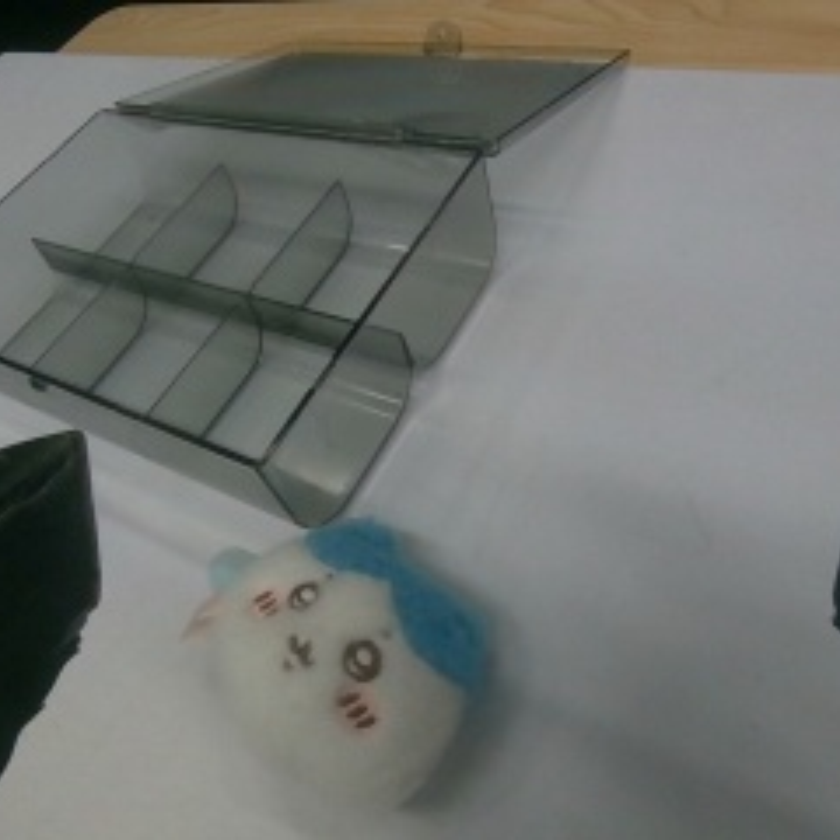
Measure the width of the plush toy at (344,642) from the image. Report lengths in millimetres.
50 millimeters
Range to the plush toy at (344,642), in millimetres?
161 millimeters
